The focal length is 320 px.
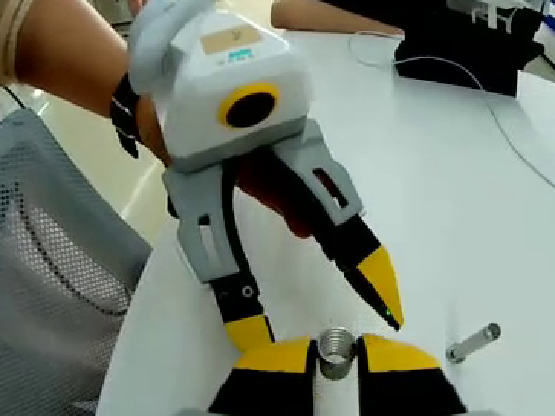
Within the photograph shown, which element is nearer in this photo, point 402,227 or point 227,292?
point 227,292

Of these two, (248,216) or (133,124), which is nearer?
(133,124)

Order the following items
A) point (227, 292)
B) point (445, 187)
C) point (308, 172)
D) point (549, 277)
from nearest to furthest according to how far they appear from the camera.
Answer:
point (227, 292)
point (308, 172)
point (549, 277)
point (445, 187)

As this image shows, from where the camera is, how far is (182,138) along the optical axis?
136 millimetres

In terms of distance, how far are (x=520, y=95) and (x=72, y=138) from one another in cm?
205.3

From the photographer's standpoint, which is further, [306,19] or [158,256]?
[306,19]

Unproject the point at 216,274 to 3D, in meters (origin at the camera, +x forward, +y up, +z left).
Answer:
(0.155, -0.033, 0.031)

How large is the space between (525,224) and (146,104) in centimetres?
36.0

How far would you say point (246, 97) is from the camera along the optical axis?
0.123 m

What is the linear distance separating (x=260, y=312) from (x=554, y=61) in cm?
378.2

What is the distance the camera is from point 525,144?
343 millimetres

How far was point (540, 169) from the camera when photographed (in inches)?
12.28

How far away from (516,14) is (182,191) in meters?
2.324

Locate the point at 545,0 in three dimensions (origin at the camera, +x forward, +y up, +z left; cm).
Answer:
(124.5, 139.6, -172.1)

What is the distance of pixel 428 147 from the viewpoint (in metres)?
0.339

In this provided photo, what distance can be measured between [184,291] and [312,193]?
0.140 metres

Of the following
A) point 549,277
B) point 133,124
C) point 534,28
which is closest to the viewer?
point 133,124

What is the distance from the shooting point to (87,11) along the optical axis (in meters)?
0.181

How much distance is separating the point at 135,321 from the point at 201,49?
0.206 m

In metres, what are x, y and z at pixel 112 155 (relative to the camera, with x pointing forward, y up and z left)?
(1.504, 0.251, 0.868)

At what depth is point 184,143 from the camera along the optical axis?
0.139 meters

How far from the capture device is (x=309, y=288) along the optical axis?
0.795 ft

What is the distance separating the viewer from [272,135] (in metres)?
0.166
